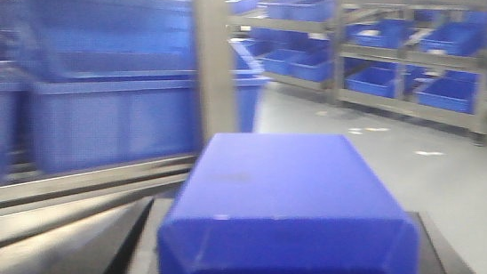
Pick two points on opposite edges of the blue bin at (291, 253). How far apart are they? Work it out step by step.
Real span ~ 4.3 cm
Edge pixels: (158, 253), (417, 253)
Span in pixels = 417 - 158 = 259 px
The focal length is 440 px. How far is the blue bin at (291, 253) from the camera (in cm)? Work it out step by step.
Distance from the camera = focal length * real span / span in pixels = 440 * 4.3 / 259 = 7.3 cm
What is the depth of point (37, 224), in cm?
68.8
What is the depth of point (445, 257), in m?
0.092
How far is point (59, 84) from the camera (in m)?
0.662
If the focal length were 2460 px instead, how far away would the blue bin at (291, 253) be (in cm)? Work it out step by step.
Distance from the camera = focal length * real span / span in pixels = 2460 * 4.3 / 259 = 40.8 cm
